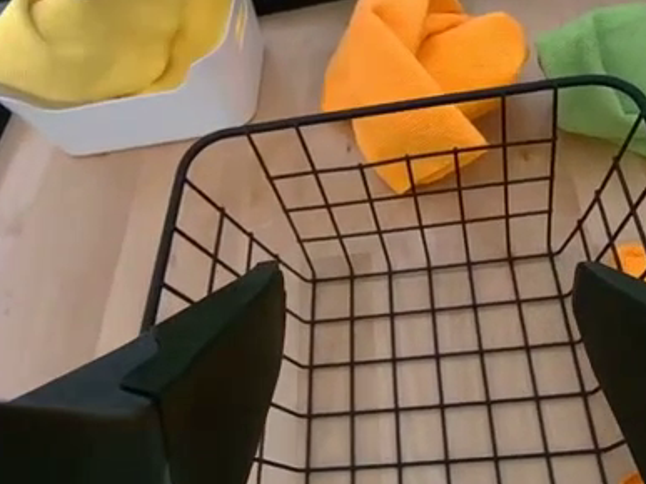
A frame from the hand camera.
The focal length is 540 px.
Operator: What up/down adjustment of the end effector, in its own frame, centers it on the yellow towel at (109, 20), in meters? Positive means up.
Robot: 0.046
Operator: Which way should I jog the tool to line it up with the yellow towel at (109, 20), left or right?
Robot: left
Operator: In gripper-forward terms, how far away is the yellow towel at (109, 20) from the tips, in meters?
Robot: 0.357
